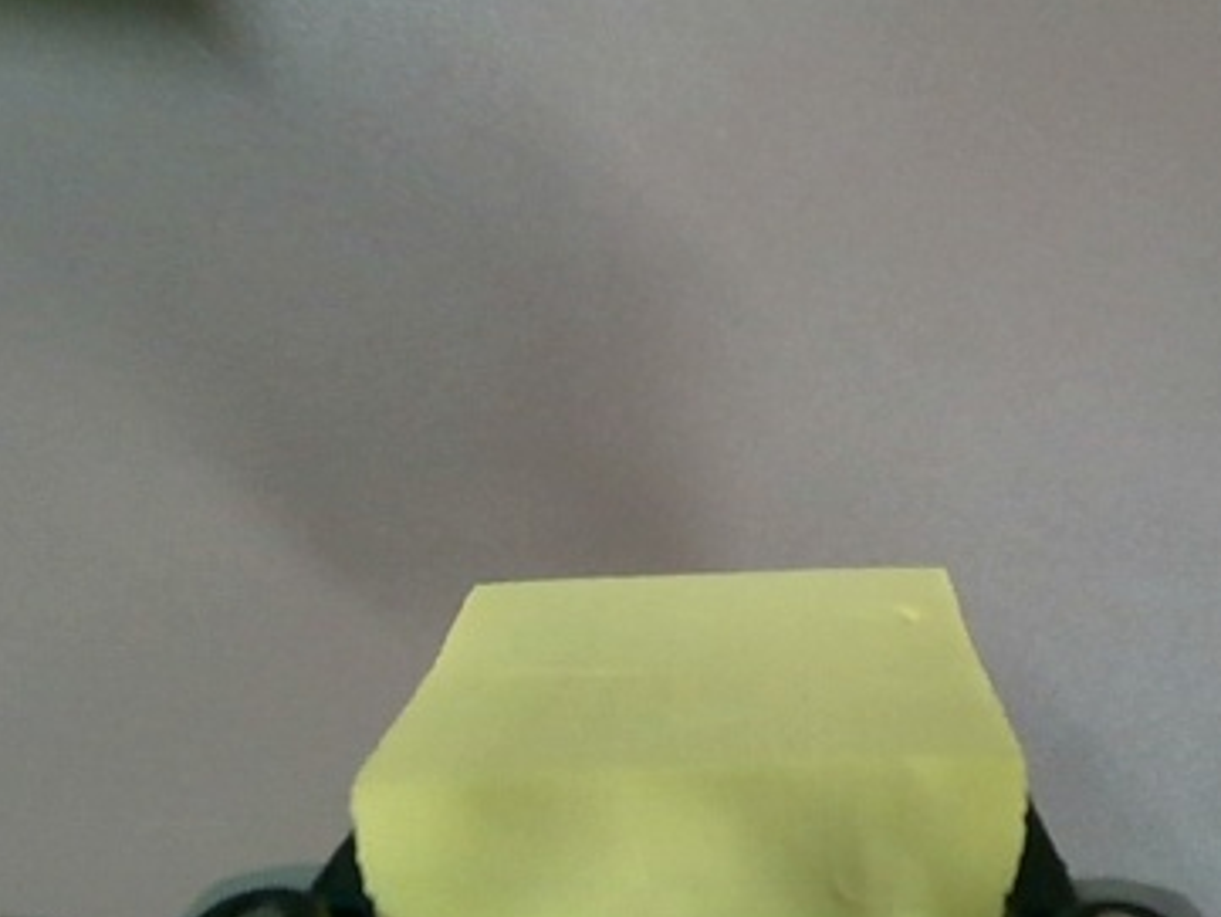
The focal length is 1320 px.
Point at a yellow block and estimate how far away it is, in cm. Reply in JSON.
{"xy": [691, 827], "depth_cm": 12.3}
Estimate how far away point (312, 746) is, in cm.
26.8
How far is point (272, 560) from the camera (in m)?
0.265
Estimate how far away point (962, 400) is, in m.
0.272
